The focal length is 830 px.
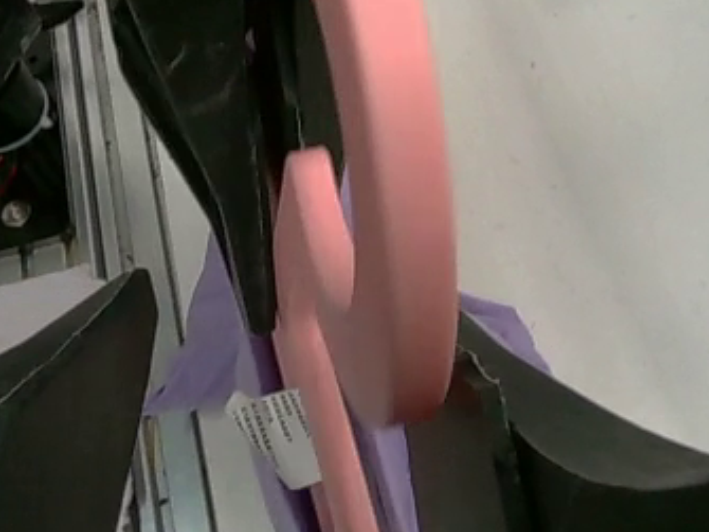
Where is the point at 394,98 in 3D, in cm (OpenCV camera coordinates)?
(0.3, -1.4, 7.1)

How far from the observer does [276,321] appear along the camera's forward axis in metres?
0.192

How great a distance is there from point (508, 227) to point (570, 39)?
154 millimetres

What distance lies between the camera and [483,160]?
54.3 cm

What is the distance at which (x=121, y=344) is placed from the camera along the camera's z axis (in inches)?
4.79

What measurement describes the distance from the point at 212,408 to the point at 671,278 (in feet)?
0.924

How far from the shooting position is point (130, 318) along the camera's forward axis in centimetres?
12.7

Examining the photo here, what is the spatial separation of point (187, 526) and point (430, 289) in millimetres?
418

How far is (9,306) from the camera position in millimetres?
519

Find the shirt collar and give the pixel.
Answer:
(504,329)

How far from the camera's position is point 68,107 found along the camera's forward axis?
571 mm

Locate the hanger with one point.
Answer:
(386, 208)

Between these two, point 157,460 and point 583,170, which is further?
point 583,170

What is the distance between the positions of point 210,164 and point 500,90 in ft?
1.428

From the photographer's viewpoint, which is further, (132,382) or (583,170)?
(583,170)

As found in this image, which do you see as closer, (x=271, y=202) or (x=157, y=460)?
(x=271, y=202)

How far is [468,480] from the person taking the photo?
0.090 m

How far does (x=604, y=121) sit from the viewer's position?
0.548 metres

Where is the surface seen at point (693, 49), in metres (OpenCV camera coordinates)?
(0.231, -0.148, 0.566)
